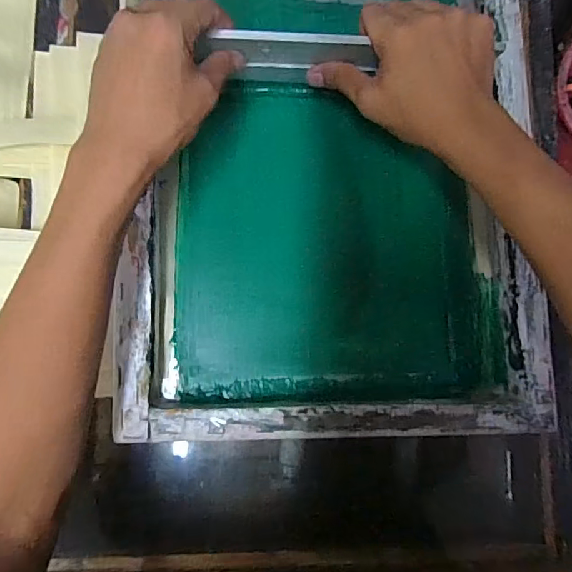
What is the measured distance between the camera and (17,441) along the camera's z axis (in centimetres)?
26.3

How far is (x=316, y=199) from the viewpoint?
43.9 centimetres

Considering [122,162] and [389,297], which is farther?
[389,297]

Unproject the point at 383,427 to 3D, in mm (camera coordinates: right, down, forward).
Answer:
(77, 111, 382)

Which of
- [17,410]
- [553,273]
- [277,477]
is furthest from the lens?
[277,477]

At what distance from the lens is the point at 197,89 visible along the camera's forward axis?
11.71 inches

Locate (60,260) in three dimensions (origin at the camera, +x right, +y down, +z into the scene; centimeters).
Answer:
(-12.6, -1.5, 26.4)

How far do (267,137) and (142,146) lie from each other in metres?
0.18

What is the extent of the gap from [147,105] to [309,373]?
0.828 ft

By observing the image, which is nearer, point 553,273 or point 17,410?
point 17,410

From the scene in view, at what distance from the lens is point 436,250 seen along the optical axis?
1.422 feet

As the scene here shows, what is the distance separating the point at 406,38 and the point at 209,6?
13.4 centimetres

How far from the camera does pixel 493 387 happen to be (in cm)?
42.8

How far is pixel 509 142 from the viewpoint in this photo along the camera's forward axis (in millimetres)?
314

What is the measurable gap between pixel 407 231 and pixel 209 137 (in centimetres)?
20.0

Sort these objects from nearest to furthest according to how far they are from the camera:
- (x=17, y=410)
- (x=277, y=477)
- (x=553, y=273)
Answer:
1. (x=17, y=410)
2. (x=553, y=273)
3. (x=277, y=477)

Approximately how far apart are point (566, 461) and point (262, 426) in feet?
0.93

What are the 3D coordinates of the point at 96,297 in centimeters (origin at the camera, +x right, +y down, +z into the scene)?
(-11.4, 0.6, 28.6)

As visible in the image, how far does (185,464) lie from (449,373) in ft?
0.88

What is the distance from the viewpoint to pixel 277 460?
49.9 cm

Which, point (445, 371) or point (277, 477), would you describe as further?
point (277, 477)

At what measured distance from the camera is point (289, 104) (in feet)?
1.42

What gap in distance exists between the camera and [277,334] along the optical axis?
16.65 inches
